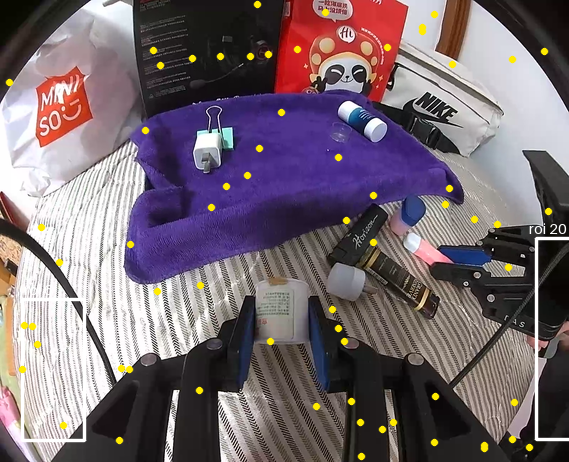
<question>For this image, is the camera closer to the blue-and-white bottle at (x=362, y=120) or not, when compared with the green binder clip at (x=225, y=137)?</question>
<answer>No</answer>
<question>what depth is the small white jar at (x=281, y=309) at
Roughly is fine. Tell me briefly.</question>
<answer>Roughly 10 cm.</answer>
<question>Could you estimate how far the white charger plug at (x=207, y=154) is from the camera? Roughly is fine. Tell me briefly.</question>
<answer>It's 19 cm away.</answer>
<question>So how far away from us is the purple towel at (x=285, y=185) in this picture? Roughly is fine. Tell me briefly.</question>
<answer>Its depth is about 20 cm.</answer>
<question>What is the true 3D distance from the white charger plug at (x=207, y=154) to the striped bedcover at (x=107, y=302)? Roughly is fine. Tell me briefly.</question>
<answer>I get 16 cm.</answer>
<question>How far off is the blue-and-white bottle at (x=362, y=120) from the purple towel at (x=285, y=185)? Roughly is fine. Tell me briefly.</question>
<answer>About 17 cm, straight-line.</answer>
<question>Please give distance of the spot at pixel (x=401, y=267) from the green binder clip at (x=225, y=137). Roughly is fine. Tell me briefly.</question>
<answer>About 22 cm, straight-line.</answer>
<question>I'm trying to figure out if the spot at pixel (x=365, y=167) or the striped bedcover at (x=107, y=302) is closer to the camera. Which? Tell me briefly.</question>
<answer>The striped bedcover at (x=107, y=302), by the look of it.</answer>
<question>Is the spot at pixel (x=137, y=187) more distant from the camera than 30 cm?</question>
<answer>No</answer>
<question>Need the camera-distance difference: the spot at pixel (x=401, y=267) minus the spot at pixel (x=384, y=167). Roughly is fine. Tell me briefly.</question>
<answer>My estimate is -8 cm.</answer>
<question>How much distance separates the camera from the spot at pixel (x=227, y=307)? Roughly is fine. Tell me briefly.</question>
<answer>Close to 14 cm.</answer>
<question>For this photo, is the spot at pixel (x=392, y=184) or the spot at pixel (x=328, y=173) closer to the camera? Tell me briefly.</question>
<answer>The closer one is the spot at pixel (x=392, y=184).</answer>
